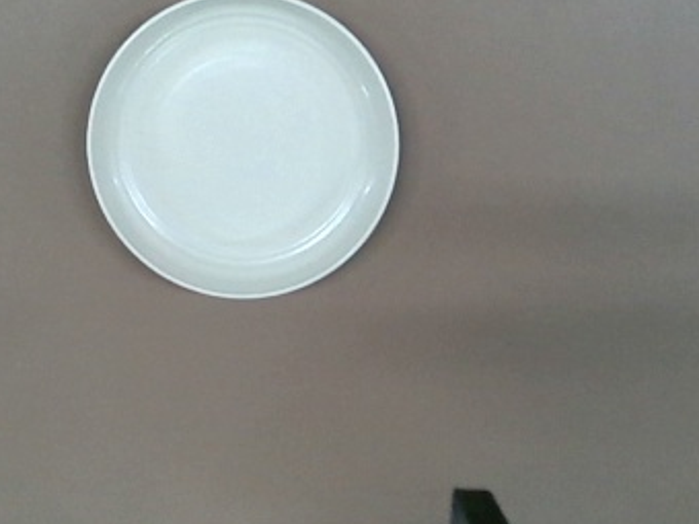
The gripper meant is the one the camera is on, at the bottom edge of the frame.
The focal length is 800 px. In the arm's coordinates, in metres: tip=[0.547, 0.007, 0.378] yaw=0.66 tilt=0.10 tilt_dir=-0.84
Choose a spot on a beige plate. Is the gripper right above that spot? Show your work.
Beige plate: at (243, 142)
Spot straight below the gripper: (250, 186)
Gap right in the picture ≈ -0.004 m
Gap up in the picture ≈ 0.029 m
Picture right, in the arm's axes = (cos(yaw), sin(yaw)) = (cos(0.66), sin(0.66)) = (0.790, 0.613)
Picture up, in the arm's axes = (-sin(yaw), cos(yaw)) = (-0.613, 0.790)
Move = gap right × picture right + gap up × picture up = -0.004 × (0.790, 0.613) + 0.029 × (-0.613, 0.790) = (-0.021, 0.020) m
Goal = tip + move = (0.547, 0.007) + (-0.021, 0.020) = (0.526, 0.027) m
Length of the move = √((-0.021)² + 0.020²) = 0.029 m
Lined up (within 0.02 m)? 0.029 ≥ 0.02, so no
